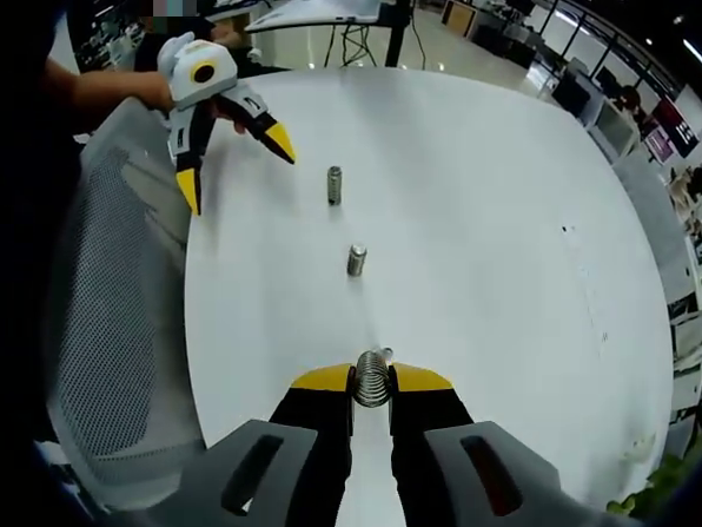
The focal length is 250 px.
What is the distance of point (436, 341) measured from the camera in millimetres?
241

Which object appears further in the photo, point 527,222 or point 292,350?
point 527,222

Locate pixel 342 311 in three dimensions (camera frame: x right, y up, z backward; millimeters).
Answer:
(-9, -49, -249)

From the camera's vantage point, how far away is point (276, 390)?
214 millimetres

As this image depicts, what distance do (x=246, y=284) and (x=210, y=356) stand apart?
9.0cm

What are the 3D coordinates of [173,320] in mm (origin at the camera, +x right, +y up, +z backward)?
(-220, -70, -247)

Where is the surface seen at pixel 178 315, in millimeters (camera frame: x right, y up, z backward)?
(-218, -66, -256)

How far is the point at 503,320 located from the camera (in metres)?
0.252

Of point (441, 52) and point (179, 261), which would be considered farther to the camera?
point (441, 52)

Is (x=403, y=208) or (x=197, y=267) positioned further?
(x=403, y=208)

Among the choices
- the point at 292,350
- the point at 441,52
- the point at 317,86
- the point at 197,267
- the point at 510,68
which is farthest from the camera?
the point at 510,68

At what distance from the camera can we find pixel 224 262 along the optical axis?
26.2 cm

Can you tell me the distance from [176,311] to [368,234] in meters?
0.260

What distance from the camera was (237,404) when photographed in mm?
204

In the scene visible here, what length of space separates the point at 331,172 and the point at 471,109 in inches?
15.87

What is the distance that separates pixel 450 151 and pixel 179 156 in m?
0.378

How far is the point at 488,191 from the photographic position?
0.326 m

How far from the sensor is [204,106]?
0.207m

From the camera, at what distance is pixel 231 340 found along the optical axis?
230mm

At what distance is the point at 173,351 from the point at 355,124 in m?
0.416

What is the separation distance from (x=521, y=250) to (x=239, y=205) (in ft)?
1.258

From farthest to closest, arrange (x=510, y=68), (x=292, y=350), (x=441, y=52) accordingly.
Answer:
1. (x=510, y=68)
2. (x=441, y=52)
3. (x=292, y=350)

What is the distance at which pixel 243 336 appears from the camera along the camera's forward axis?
0.232 metres
